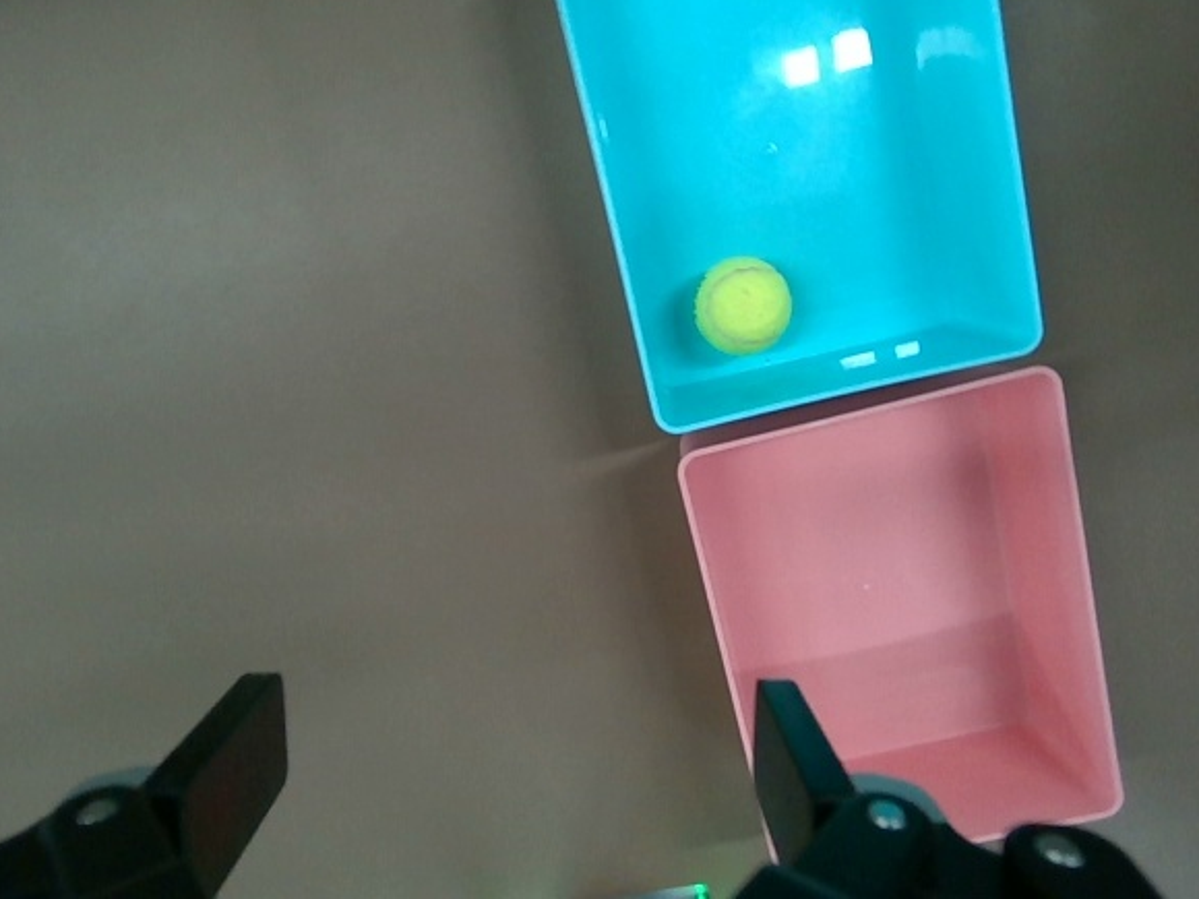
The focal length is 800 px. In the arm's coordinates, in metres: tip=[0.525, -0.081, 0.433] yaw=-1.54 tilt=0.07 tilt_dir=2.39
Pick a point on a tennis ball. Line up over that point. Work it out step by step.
Tennis ball: at (743, 304)
Going straight down, the gripper lands at: (586, 390)
Error right in the image: about 0.105 m
Error up in the image: about 0.065 m
Image right, in the arm's axes = (cos(yaw), sin(yaw)) = (cos(-1.54), sin(-1.54)) = (0.031, -1.000)
Image up, in the arm's axes = (-sin(yaw), cos(yaw)) = (1.000, 0.031)
Move = error right * image right + error up * image up = 0.105 * (0.031, -1.000) + 0.065 * (1.000, 0.031) = (0.068, -0.103) m
Target = tip + move = (0.525, -0.081) + (0.068, -0.103) = (0.593, -0.184) m
Distance to move = sqrt(0.068^2 + (-0.103)^2) = 0.123 m
Lined up before moving (within 0.02 m)? 0.123 >= 0.02, so no
